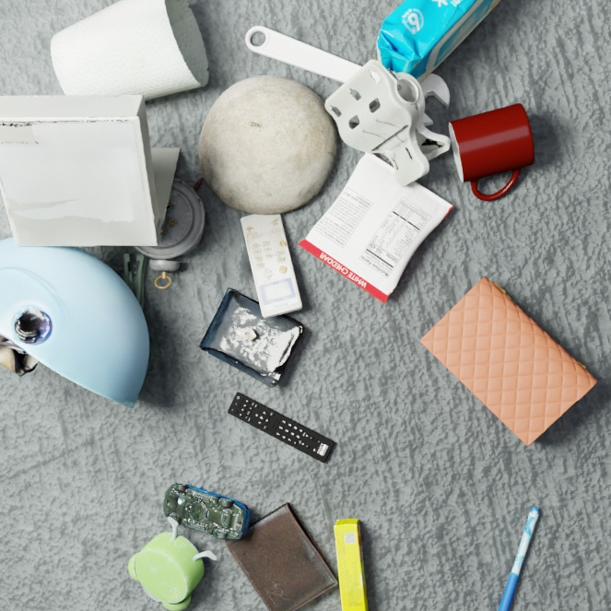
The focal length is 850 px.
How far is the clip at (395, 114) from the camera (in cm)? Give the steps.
Edges: (348, 78), (446, 151)
Physical size across the view ≈ 14.4 cm
Apparent size = √((446 − 348)² + (151 − 78)²) = 122 px
Distance = focal length × physical size ÷ apparent size = 850 × 14.4 ÷ 122 = 100.3 cm
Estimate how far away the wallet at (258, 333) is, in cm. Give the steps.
Edges: (213, 317), (291, 356)
Physical size across the view ≈ 11.0 cm
Apparent size = √((291 − 213)² + (356 − 317)²) = 87 px
Distance = focal length × physical size ÷ apparent size = 850 × 11.0 ÷ 87 = 107.5 cm
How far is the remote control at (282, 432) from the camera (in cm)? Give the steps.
Edges: (231, 401), (331, 453)
Physical size across the view ≈ 14.3 cm
Apparent size = √((331 − 231)² + (453 − 401)²) = 113 px
Distance = focal length × physical size ÷ apparent size = 850 × 14.3 ÷ 113 = 107.6 cm
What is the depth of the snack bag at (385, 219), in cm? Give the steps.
Edges: (417, 183), (348, 279)
Physical size across the view ≈ 14.5 cm
Apparent size = √((417 − 348)² + (279 − 183)²) = 118 px
Distance = focal length × physical size ÷ apparent size = 850 × 14.5 ÷ 118 = 104.4 cm
